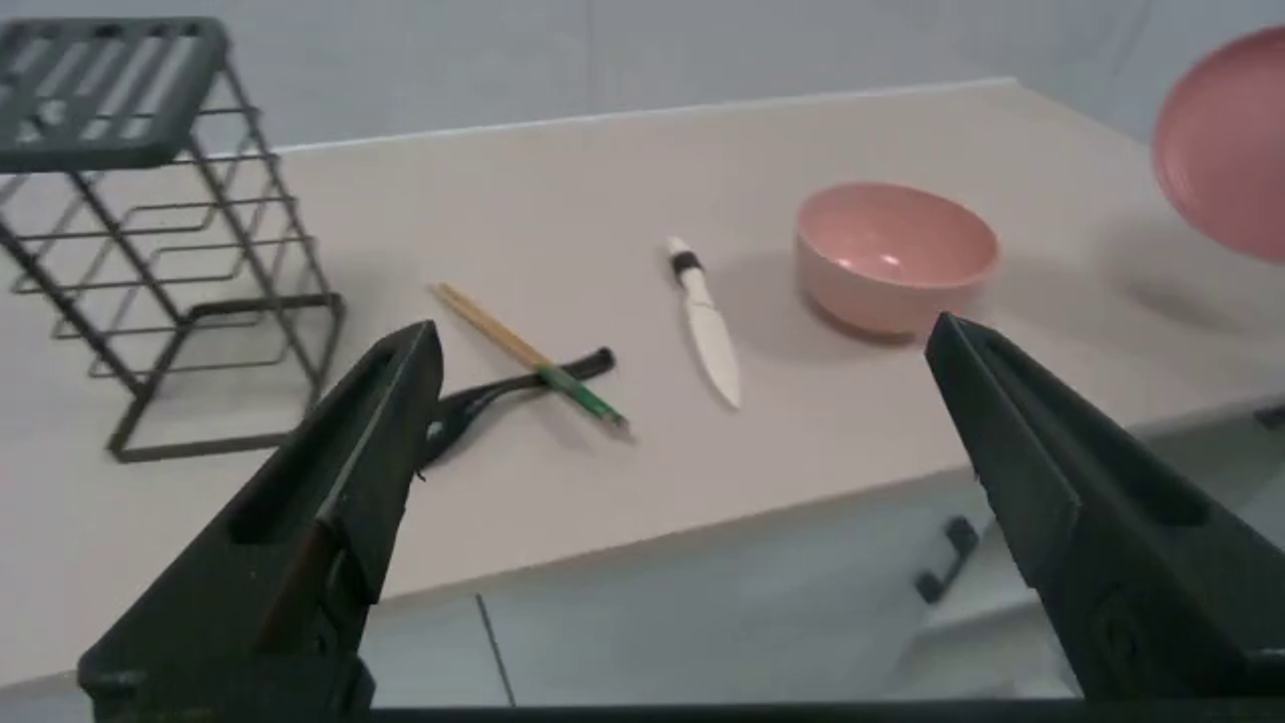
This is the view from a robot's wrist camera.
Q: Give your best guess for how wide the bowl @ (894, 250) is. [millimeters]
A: 137 millimeters or so.
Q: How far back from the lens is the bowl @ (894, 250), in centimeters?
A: 53.9 centimeters from the camera.
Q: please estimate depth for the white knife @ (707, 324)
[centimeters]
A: Approximately 48.1 centimeters.
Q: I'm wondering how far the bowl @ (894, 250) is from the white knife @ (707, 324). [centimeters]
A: Somewhere around 18.3 centimeters.
